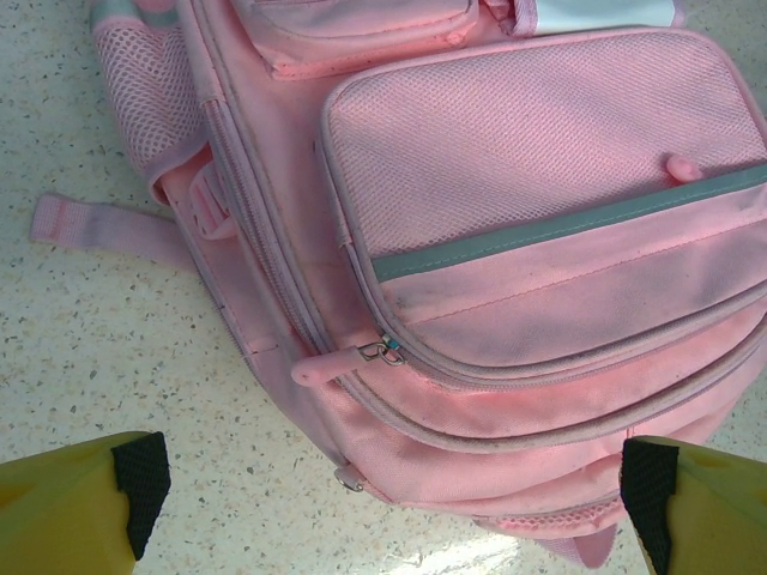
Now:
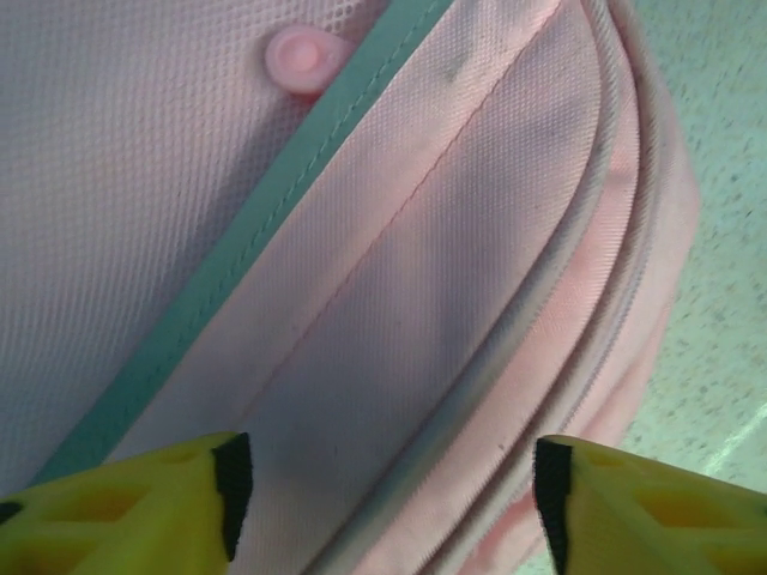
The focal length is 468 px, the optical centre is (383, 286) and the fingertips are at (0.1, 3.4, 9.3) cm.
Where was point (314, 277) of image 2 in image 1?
[656, 239]
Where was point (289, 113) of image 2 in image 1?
[666, 182]
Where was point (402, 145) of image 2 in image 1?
[712, 218]
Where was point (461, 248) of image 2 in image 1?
[722, 266]
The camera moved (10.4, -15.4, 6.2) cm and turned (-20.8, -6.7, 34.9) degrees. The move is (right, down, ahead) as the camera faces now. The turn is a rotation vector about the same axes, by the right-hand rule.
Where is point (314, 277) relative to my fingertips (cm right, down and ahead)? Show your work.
In image 1: (656, 239)
Lens distortion: small
With the camera's turn undone = (656, 239) rotated by (20.8, 6.7, -34.9) degrees = (636, -170)
Disparity in y = -170 - 277 = -447 px
Pixels from centre = -170 - 286 = -456 px
Depth = (focal length * move down - pixels from centre * move ahead) / disparity = (468 * (-15.4) - (-456) * 6.2) / (-447) = (-7207.2 - (-2827.2)) / (-447) = -4380 / (-447) = 9.8 cm
Right of the camera = (x - centre x) * depth / focal length = (314 - 383) * 9.8 / 468 = -1.4 cm
Down from the camera = (y - centre y) * depth / focal length = (277 - 286) * 9.8 / 468 = -0.2 cm
Offset = (right, down, depth) - fingertips = (-1.4, -0.2, 9.8) - (0.1, 3.4, 9.3) = (-1.5, -3.6, 0.5) cm
Would the fingertips close on that exact spot? no
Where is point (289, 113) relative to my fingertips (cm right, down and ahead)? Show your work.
In image 1: (666, 182)
Lens distortion: small
With the camera's turn undone = (666, 182) rotated by (20.8, 6.7, -34.9) degrees = (616, -262)
Disparity in y = -262 - 113 = -375 px
Pixels from centre = -262 - 286 = -548 px
Depth = (focal length * move down - pixels from centre * move ahead) / disparity = (468 * (-15.4) - (-548) * 6.2) / (-375) = (-7207.2 - (-3397.6)) / (-375) = -3809.6 / (-375) = 10.2 cm
Right of the camera = (x - centre x) * depth / focal length = (289 - 383) * 10.2 / 468 = -2.0 cm
Down from the camera = (y - centre y) * depth / focal length = (113 - 286) * 10.2 / 468 = -3.8 cm
Offset = (right, down, depth) - fingertips = (-2.0, -3.8, 10.2) - (0.1, 3.4, 9.3) = (-2.1, -7.2, 0.9) cm
Would the fingertips close on that exact spot? no
